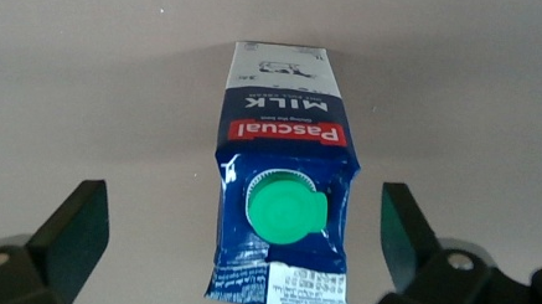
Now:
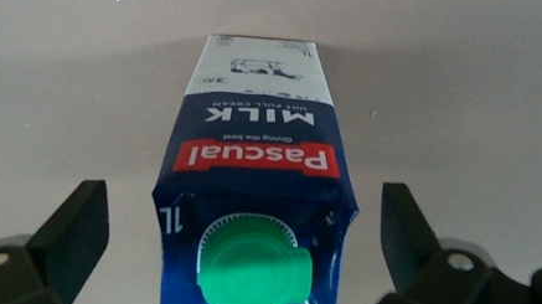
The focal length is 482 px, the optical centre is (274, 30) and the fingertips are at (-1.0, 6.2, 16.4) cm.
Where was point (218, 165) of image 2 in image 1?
[260, 136]
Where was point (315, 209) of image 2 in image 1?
[329, 167]
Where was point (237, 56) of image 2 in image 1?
[263, 59]
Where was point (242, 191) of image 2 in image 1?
[277, 154]
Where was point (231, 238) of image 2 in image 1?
[269, 186]
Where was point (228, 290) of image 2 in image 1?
[269, 222]
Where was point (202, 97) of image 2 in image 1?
[240, 90]
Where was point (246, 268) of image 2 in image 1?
[281, 206]
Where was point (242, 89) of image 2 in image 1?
[270, 85]
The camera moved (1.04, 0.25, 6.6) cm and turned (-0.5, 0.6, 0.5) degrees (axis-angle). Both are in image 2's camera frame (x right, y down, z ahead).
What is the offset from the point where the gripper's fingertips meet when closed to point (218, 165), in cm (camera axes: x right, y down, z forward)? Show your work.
Match in image 1: (260, 136)
Lens distortion: small
With the camera's turn undone = (260, 136) rotated by (0.5, -0.6, -0.5) degrees = (256, 132)
Shift in x = 256 - 218 = 38 px
Pixels from centre = 256 - 274 = -18 px
Depth = (focal length * move right - pixels from centre * move ahead) / shift = (482 * 1.04 - (-18) * 6.6) / 38 = (501.28 - (-118.8)) / 38 = 620.08 / 38 = 16.3 cm
Right of the camera = (x - centre x) * depth / focal length = (218 - 274) * 16.3 / 482 = -1.9 cm
Down from the camera = (y - centre y) * depth / focal length = (165 - 30) * 16.3 / 482 = 4.6 cm
From the fingertips = (right, down, depth) - fingertips = (-1.9, 4.6, 16.3) - (-1.0, 6.2, 16.4) = (-0.9, -1.6, -0.1) cm
Between the fingers? maybe
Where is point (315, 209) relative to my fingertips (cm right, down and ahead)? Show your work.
Match in image 1: (329, 167)
Lens distortion: small
With the camera's turn undone = (329, 167) rotated by (0.5, -0.6, -0.5) degrees = (325, 162)
Shift in y = 162 - 209 = -47 px
Pixels from centre = 162 - 30 = 132 px
Depth = (focal length * move down - pixels from centre * move ahead) / shift = (482 * 0.25 - 132 * 6.6) / (-47) = (120.5 - 871.2) / (-47) = -750.7 / (-47) = 16.0 cm
Right of the camera = (x - centre x) * depth / focal length = (315 - 274) * 16.0 / 482 = 1.4 cm
Down from the camera = (y - centre y) * depth / focal length = (209 - 30) * 16.0 / 482 = 5.9 cm
From the fingertips = (right, down, depth) - fingertips = (1.4, 5.9, 16.0) - (-1.0, 6.2, 16.4) = (2.4, -0.3, -0.4) cm
Between the fingers? maybe
